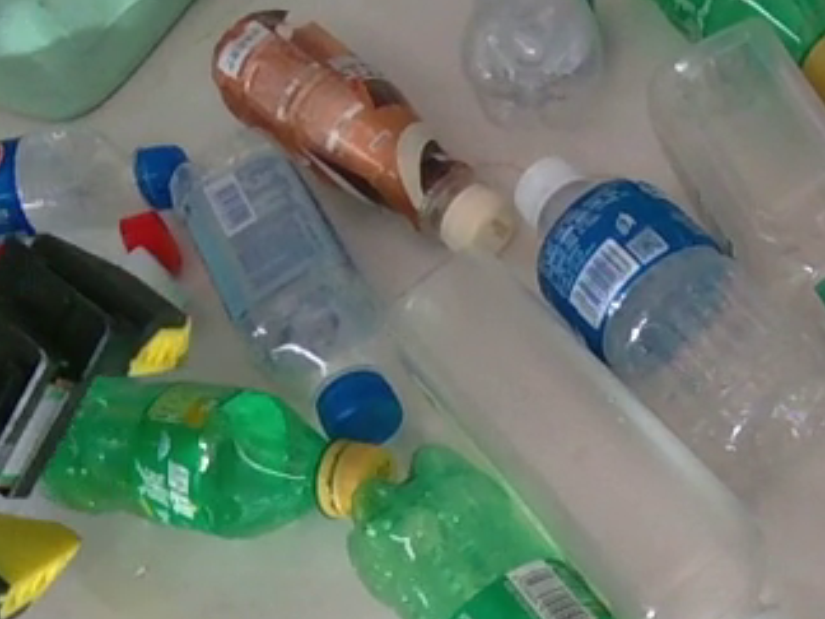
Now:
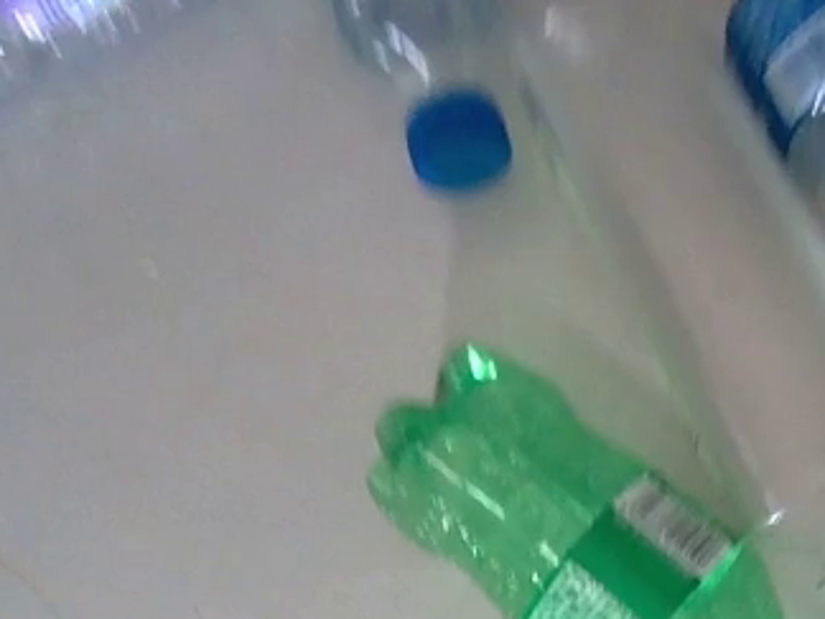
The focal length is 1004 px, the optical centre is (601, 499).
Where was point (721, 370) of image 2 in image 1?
[583, 517]
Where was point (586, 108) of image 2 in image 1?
[443, 357]
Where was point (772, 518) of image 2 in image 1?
[648, 616]
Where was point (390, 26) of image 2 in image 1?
[293, 345]
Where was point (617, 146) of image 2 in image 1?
[471, 377]
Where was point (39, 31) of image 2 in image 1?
hidden
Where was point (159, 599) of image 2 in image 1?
out of view
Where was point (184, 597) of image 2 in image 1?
out of view
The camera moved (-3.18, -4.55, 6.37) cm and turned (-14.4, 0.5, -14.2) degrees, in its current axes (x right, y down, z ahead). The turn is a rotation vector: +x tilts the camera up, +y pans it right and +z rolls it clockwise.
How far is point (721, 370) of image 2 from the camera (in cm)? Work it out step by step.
Same point in image 1: (583, 517)
Lens distortion: small
With the camera's turn undone = (583, 517) rotated by (14.4, -0.5, 14.2) degrees = (602, 257)
Disparity in x = 602 - 721 = -119 px
Pixels from centre = 602 - 601 = 1 px
Depth = (focal length * move right - pixels from centre * move ahead) / disparity = (1004 * (-3.18) - 1 * 6.37) / (-119) = (-3192.72 - 6.37) / (-119) = -3199.09 / (-119) = 26.9 cm
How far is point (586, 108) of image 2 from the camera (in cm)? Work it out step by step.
Same point in image 1: (443, 357)
Lens distortion: small
With the camera's turn undone = (443, 357) rotated by (14.4, -0.5, 14.2) degrees = (497, 47)
Disparity in x = 497 - 586 = -89 px
Pixels from centre = 497 - 601 = -104 px
Depth = (focal length * move right - pixels from centre * move ahead) / disparity = (1004 * (-3.18) - (-104) * 6.37) / (-89) = (-3192.72 - (-662.48)) / (-89) = -2530.24 / (-89) = 28.4 cm
